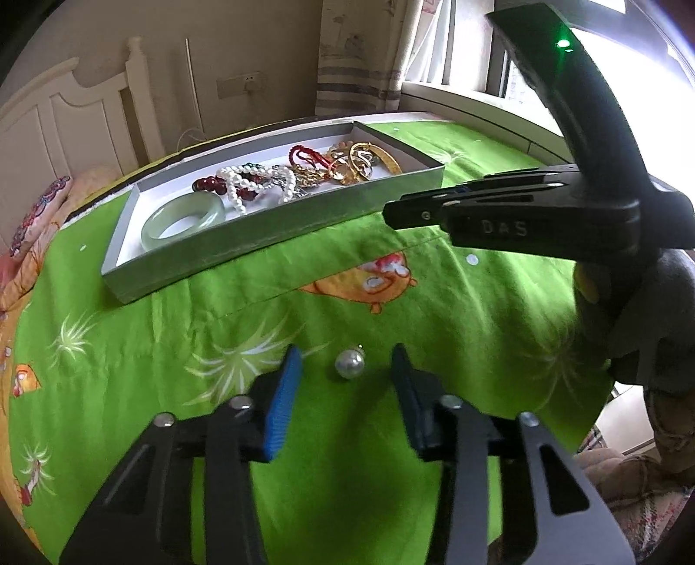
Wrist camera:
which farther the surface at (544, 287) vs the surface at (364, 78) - the surface at (364, 78)
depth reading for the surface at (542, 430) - 6 centimeters
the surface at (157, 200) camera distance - 24 centimeters
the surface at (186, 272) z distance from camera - 16 centimeters
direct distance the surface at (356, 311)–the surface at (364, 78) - 85 centimeters
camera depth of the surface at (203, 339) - 13 centimeters
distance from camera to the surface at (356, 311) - 15 centimeters
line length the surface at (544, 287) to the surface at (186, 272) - 26 centimeters
